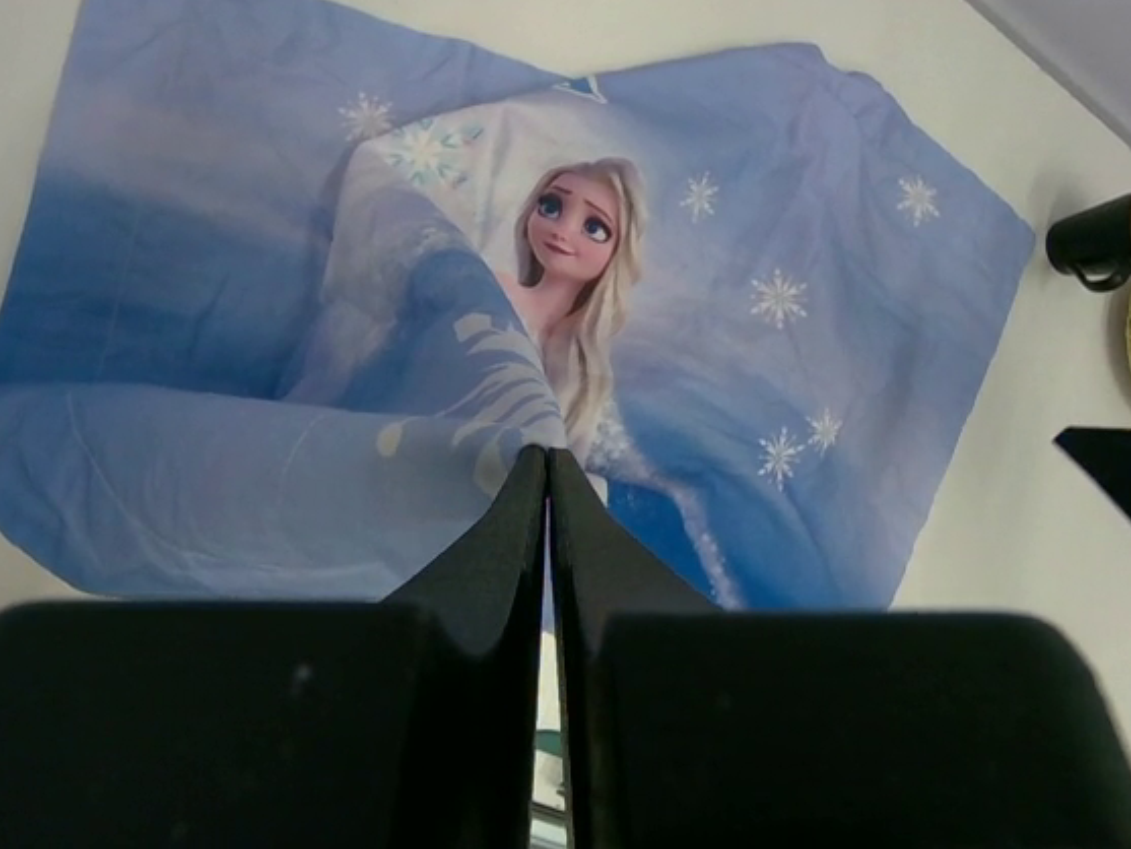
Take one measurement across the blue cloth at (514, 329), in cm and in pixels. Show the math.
Physical size ≈ 64.8 cm
Edges: (21, 244), (969, 409)
Size in the image = √((969 − 21)² + (409 − 244)²) = 962 px
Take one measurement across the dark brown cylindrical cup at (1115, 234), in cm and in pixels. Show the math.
Physical size ≈ 6.2 cm
Edges: (1105, 203), (1129, 276)
Size in the image = √((1129 − 1105)² + (276 − 203)²) = 77 px
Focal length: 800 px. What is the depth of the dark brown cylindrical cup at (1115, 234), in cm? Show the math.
Distance = focal length × physical size ÷ size in the image = 800 × 6.2 ÷ 77 = 64.4 cm
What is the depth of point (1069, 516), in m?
0.672
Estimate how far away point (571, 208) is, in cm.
50.3
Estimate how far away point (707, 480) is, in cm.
51.1
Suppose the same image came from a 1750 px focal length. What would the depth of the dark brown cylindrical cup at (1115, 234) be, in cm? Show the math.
Distance = focal length × physical size ÷ size in the image = 1750 × 6.2 ÷ 77 = 140.9 cm
